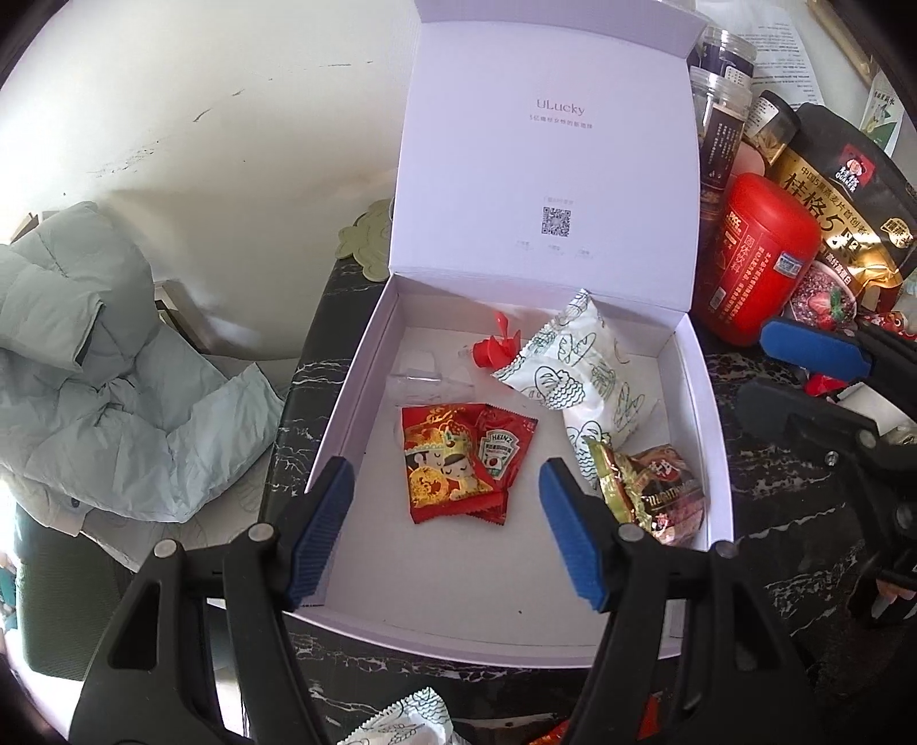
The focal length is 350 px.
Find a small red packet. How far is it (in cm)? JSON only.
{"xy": [447, 477], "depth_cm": 18.9}
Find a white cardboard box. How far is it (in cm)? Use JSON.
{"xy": [453, 588], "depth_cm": 17.1}
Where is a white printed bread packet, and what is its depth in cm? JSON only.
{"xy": [571, 365], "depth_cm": 18.6}
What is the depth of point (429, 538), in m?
0.189
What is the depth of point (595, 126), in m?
0.190
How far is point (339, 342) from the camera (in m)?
0.283
